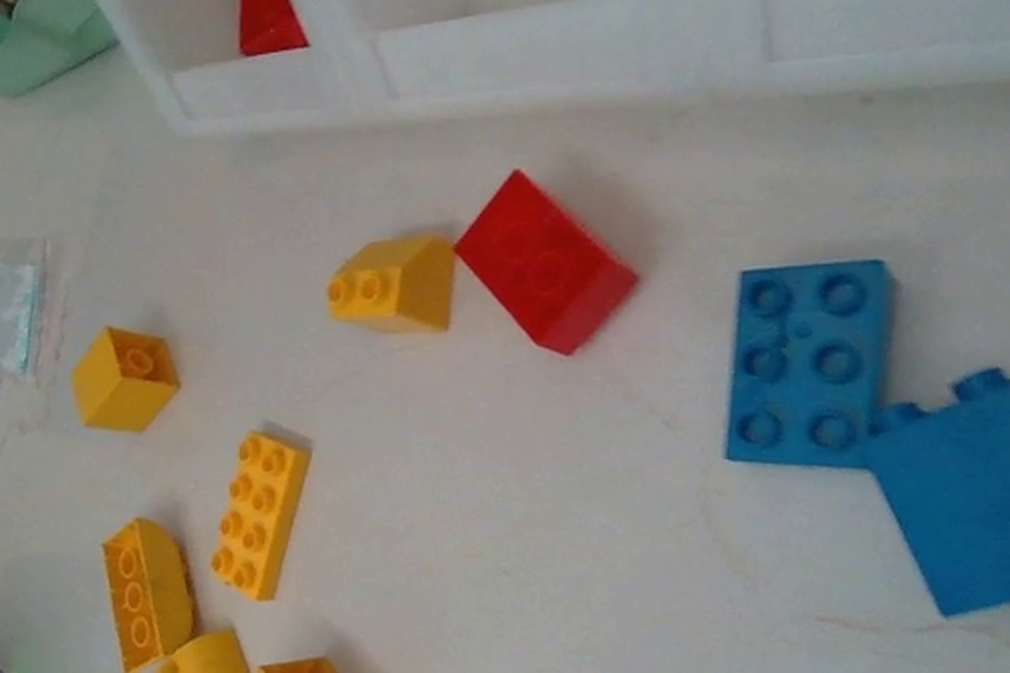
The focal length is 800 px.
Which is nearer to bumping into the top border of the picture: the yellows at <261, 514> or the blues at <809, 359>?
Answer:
the blues
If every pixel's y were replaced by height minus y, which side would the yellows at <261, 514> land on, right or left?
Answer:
left
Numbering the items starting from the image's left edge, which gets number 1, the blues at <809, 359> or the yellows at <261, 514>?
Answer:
the yellows
